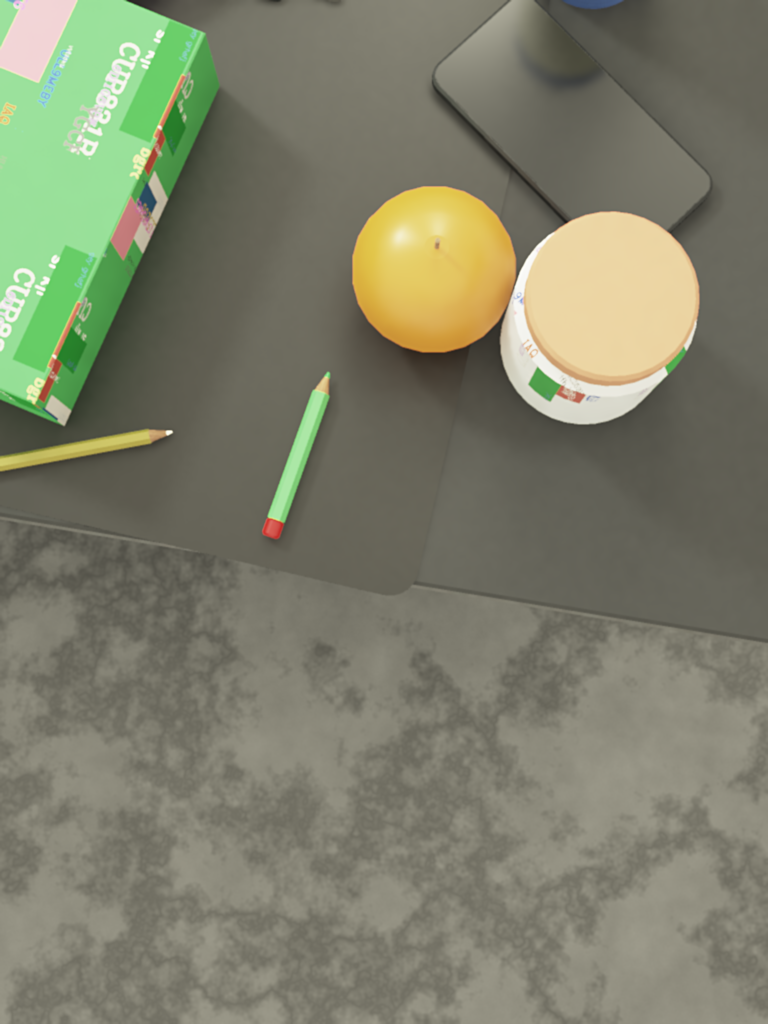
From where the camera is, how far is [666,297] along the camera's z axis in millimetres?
599

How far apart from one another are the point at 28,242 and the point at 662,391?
0.33 meters

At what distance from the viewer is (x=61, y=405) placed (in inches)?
26.40

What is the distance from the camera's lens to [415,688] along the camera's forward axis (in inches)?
52.06

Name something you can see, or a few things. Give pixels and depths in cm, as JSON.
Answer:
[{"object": "jar", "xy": [599, 317], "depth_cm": 59.8}]

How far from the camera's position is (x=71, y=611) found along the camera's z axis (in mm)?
1330

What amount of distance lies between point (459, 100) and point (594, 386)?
193mm

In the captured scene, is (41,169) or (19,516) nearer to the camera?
(41,169)

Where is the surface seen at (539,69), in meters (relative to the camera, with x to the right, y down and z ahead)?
(0.083, -0.236, 0.704)

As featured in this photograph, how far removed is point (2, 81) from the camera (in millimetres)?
648

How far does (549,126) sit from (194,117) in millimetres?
187

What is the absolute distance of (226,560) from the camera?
1336 mm

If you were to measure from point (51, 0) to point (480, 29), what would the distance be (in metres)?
0.22

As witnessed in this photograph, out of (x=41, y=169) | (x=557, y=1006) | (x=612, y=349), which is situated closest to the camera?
(x=612, y=349)

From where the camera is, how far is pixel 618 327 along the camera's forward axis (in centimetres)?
59.8

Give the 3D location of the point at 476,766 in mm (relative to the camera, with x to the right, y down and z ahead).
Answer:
(92, 254, 1314)

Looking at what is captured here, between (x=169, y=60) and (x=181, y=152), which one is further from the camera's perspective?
(x=181, y=152)

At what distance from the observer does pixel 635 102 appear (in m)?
0.70
